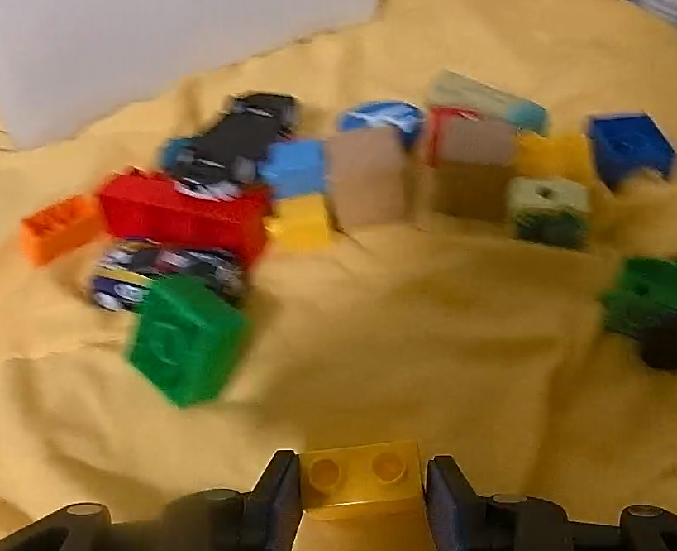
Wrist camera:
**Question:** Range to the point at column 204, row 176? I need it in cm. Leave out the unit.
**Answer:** 21.7

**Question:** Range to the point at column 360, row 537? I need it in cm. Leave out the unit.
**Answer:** 15.3

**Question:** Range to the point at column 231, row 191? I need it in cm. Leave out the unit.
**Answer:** 21.7

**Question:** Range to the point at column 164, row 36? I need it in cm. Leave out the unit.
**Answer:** 30.1

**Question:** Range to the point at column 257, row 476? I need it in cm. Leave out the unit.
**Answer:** 17.1

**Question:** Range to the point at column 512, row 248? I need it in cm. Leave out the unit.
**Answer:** 21.6

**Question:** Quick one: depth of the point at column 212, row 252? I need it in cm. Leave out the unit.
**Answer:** 21.8

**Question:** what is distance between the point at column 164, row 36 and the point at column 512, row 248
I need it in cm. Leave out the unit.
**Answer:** 21.1

